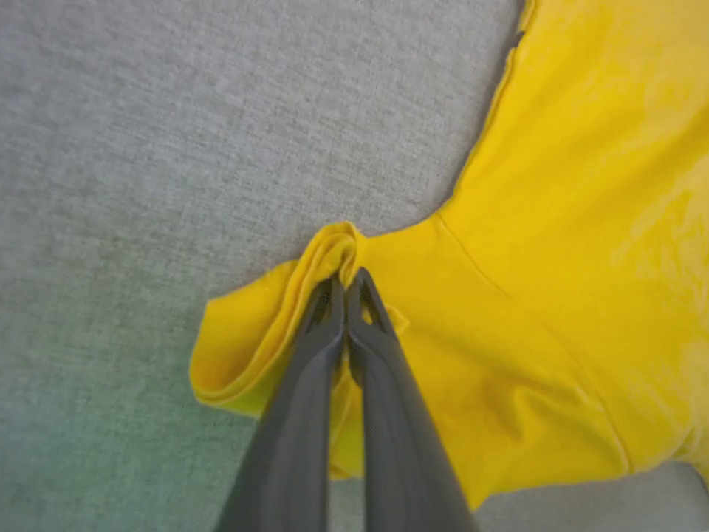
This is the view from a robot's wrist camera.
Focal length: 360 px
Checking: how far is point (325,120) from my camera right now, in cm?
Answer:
10.0
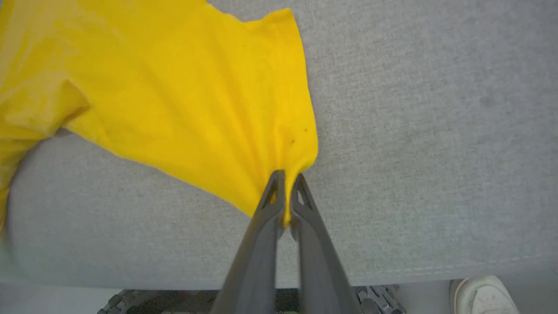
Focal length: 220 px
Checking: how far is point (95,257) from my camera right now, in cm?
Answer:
19.9
